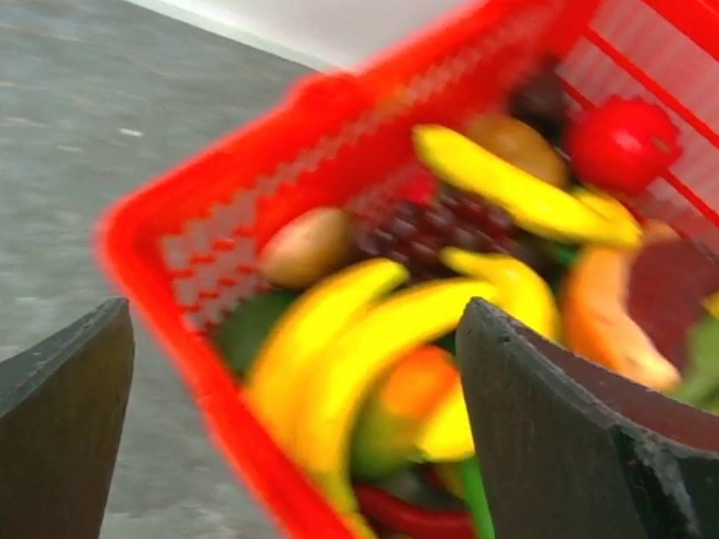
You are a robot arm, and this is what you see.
[request] After a 200 millimetres push forward along its pointing axis, is the end effector still shy of the red fruit? (yes/no)
[reply] yes
[request] tool tip to the food at column 307, row 249, distance please
Report lengths in mm. Leave out the unit.
[reply] 270
[request] Which way, and how far, should the hand shift sideways to be centered on the red fruit in mm? Leave out the unit. Positive means right.
[reply] 236
